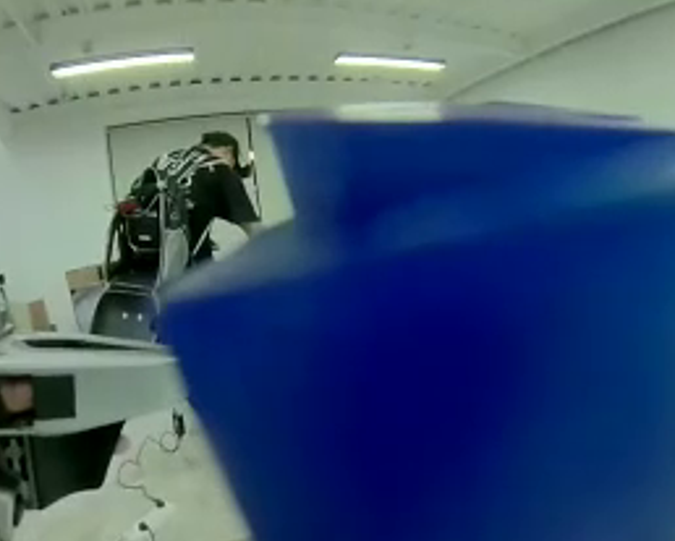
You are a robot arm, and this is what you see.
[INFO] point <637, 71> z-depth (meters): 2.737
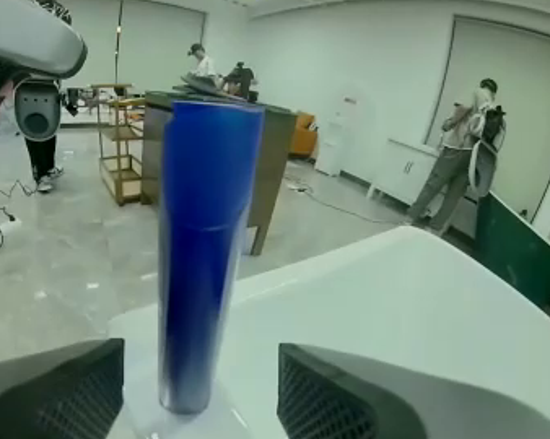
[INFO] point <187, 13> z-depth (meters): 3.908
